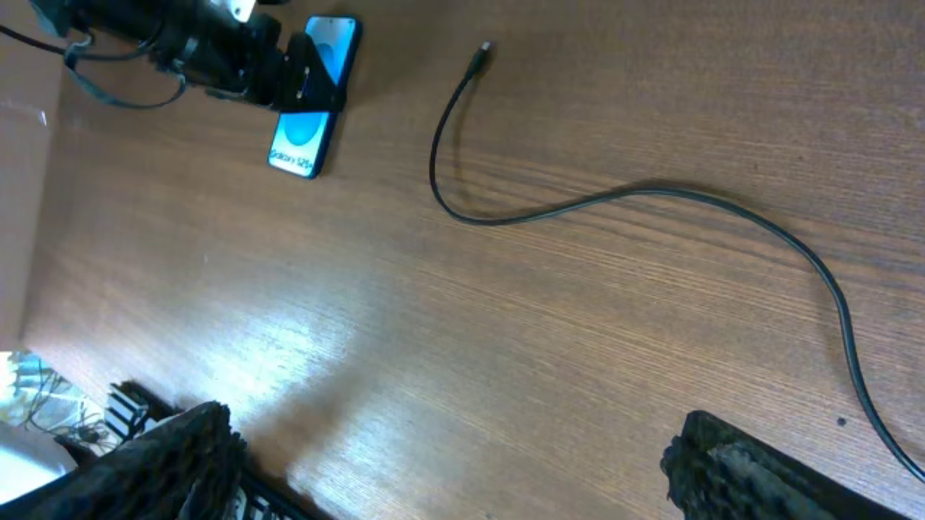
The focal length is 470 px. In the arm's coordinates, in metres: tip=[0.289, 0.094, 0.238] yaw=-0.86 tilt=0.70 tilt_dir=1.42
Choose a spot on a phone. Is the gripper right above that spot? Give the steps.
Phone: pixel (304, 129)
Where the gripper would land: (638, 339)
Error right in the picture ≈ -0.308 m
Error up in the picture ≈ 0.193 m
Picture right, in the arm's axes = (cos(yaw), sin(yaw)) = (cos(-0.86), sin(-0.86)) = (0.652, -0.758)
Picture up, in the arm's axes = (-sin(yaw), cos(yaw)) = (0.758, 0.652)
Move = error right × picture right + error up × picture up = -0.308 × (0.652, -0.758) + 0.193 × (0.758, 0.652) = (-0.055, 0.359) m
New position = tip + move = (0.289, 0.094) + (-0.055, 0.359) = (0.234, 0.453) m
Length of the move = √((-0.055)² + 0.359²) = 0.363 m
Lined up (within 0.02 m)? 0.363 ≥ 0.02, so no
